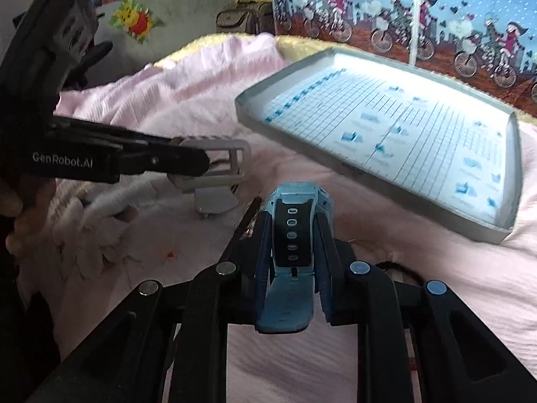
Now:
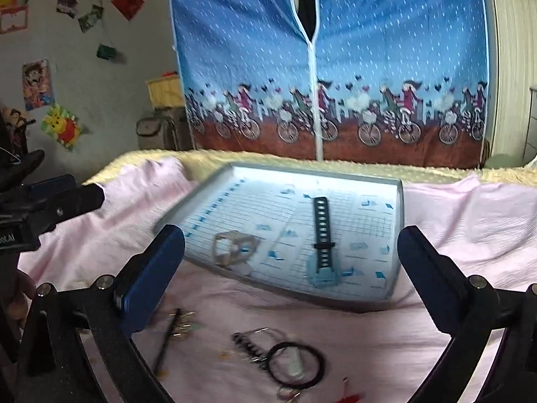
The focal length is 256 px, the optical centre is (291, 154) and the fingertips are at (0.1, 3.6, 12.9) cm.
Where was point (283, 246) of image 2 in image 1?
[392, 142]
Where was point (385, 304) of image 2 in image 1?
[502, 234]
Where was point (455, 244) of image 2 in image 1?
out of view
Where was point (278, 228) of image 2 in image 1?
[385, 122]
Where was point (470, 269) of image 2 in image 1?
out of view
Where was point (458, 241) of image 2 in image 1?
out of view
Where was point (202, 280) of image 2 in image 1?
[291, 167]
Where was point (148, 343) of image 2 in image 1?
[215, 235]
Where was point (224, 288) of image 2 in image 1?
[317, 179]
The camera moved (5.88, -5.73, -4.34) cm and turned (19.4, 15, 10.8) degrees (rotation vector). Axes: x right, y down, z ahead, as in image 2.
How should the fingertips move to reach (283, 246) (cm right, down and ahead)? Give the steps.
Match in image 1: (392, 142)
Lens distortion: too large to triangulate
Depth ≈ 34.2 cm
Right of the camera ≈ -1.1 cm
Down from the camera ≈ 12.8 cm
Offset = (right, down, depth) - fingertips = (-1.1, 12.8, 34.2) - (0.1, 3.6, 12.9) = (-1.2, 9.2, 21.3) cm
If I closed now, would that point be between the fingertips? no
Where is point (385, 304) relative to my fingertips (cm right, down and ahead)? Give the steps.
Match in image 1: (502, 234)
Lens distortion: too large to triangulate
Depth ≈ 21.4 cm
Right of the camera ≈ 9.5 cm
Down from the camera ≈ 15.1 cm
Offset = (right, down, depth) - fingertips = (9.5, 15.1, 21.4) - (0.1, 3.6, 12.9) = (9.4, 11.5, 8.5) cm
If I closed now, would that point be between the fingertips? no
